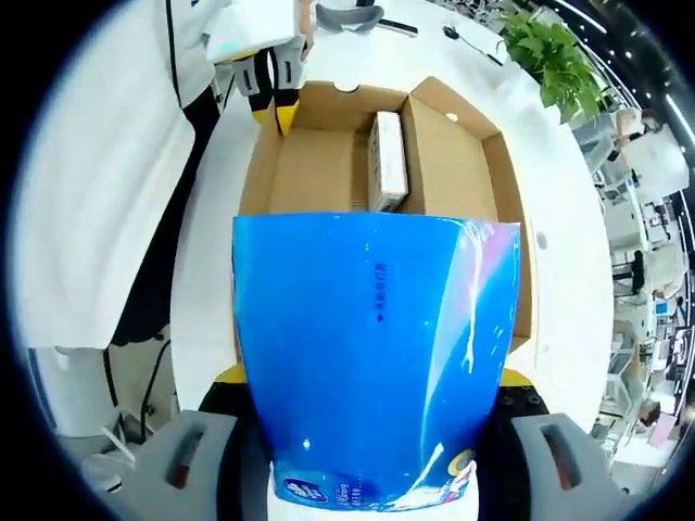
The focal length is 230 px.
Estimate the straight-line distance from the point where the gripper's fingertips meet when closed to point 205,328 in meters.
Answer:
0.16

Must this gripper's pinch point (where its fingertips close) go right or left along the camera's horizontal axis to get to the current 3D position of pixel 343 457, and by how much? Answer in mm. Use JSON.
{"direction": "left", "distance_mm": 19}

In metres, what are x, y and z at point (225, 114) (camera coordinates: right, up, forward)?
(-0.162, 0.175, 0.185)

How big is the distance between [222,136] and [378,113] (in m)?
0.17

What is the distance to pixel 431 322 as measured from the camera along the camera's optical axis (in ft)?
0.20

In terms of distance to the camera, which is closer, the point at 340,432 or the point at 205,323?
the point at 340,432

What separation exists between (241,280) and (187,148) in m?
0.24

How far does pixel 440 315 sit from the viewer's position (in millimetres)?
61

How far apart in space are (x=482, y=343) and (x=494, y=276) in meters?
0.02

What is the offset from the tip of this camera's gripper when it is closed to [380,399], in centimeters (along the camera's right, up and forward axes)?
(-0.7, 1.5, -6.7)

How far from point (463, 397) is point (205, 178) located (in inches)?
10.25

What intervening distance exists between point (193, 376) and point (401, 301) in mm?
227

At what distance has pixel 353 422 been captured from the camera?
0.06 meters

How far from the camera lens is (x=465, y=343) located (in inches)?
2.40

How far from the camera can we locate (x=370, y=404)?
6.0 cm

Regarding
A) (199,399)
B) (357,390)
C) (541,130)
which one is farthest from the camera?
(541,130)

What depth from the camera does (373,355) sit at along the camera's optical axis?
0.196ft

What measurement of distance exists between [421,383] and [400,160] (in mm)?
164

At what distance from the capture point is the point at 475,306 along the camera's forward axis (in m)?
0.06

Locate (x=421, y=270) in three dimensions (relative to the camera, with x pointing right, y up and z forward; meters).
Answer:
(0.015, -0.001, 0.060)

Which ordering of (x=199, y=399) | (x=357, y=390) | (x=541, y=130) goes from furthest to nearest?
(x=541, y=130), (x=199, y=399), (x=357, y=390)

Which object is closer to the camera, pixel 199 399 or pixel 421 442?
pixel 421 442

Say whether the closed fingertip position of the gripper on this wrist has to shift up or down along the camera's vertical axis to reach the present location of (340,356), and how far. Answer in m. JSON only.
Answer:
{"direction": "up", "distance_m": 0.030}

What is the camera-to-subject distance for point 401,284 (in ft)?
0.20

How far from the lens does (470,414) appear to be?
0.200 ft

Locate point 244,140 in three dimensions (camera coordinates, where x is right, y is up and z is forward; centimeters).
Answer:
(-12.1, 12.6, 18.3)
